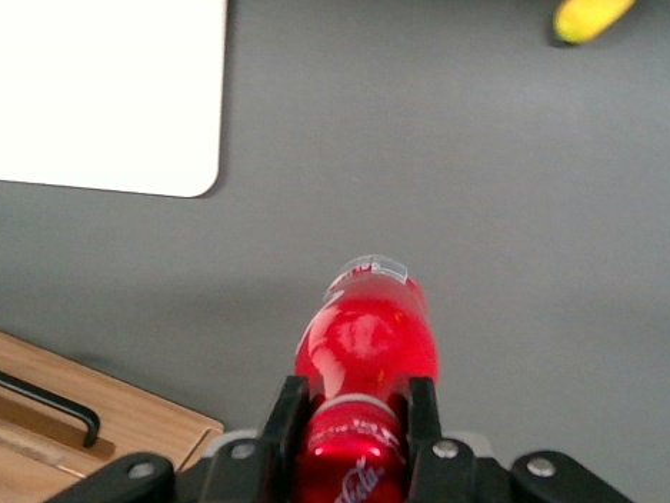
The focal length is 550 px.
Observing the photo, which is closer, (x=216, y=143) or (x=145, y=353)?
(x=216, y=143)

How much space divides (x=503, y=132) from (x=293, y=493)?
20.80 inches

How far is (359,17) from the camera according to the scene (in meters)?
0.576

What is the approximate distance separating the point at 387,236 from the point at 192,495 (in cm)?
52.4

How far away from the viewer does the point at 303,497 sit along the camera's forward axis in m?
0.124

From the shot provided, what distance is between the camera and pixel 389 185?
1.995 ft

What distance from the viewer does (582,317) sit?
613 millimetres

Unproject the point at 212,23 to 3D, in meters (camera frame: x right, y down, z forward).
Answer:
(-0.132, -0.247, 0.595)

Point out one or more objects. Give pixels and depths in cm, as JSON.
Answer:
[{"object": "bottle", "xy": [362, 367], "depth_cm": 15.4}]

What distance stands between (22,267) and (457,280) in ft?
1.671

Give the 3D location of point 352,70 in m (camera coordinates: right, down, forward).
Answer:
(0.019, -0.197, 0.588)

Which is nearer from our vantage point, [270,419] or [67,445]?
[270,419]

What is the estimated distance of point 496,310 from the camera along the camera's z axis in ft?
2.043

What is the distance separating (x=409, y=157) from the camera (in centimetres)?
60.0

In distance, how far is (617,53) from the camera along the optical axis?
552 millimetres

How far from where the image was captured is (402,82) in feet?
1.917

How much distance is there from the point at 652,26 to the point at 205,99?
0.490 m

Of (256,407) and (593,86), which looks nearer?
(593,86)
